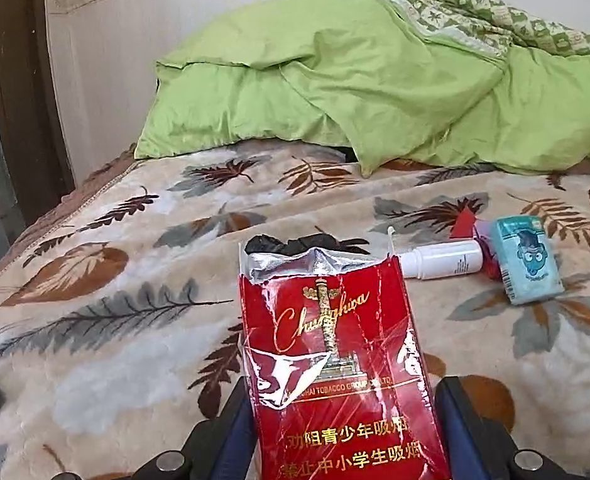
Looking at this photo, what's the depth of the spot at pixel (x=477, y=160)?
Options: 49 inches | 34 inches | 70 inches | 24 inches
24 inches
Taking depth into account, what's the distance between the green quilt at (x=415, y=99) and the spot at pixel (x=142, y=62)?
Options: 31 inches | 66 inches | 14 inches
31 inches
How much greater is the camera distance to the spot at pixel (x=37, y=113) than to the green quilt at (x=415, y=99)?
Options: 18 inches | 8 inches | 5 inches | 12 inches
12 inches
